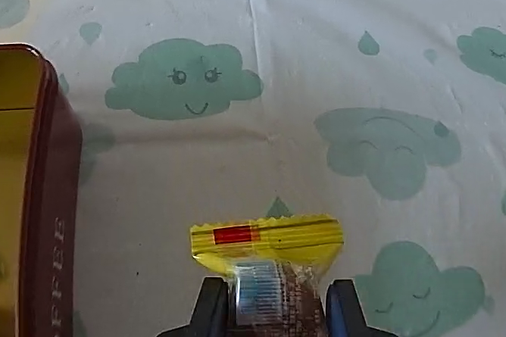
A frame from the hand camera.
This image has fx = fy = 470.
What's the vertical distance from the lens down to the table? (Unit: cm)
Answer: 17.6 centimetres
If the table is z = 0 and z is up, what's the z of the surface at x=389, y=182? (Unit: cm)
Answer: 0.0 centimetres
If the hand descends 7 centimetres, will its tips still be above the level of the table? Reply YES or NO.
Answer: NO
